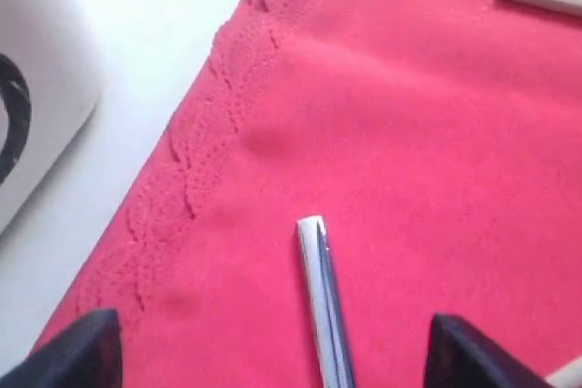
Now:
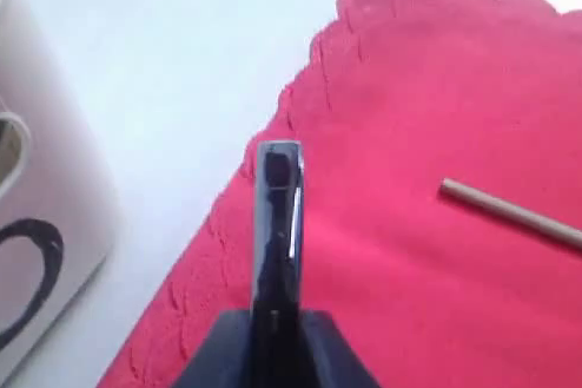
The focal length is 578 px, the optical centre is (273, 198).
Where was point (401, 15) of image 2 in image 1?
out of view
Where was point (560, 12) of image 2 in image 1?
out of view
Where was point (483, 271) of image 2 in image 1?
[559, 85]
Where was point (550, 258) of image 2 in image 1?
out of view
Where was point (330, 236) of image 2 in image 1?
[361, 63]
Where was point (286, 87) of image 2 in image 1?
out of view
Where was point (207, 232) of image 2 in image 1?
[209, 73]
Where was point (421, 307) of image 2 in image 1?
[480, 135]
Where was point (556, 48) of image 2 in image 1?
out of view
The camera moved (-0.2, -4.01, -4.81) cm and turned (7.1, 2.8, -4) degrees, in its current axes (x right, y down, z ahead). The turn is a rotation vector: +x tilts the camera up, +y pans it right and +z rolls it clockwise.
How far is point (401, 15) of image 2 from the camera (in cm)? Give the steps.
Match in image 1: out of view, so can't triangulate
Depth by eye ~ 34.2 cm
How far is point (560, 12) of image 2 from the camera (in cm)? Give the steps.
Match in image 1: out of view, so can't triangulate
Depth by eye ~ 34.4 cm
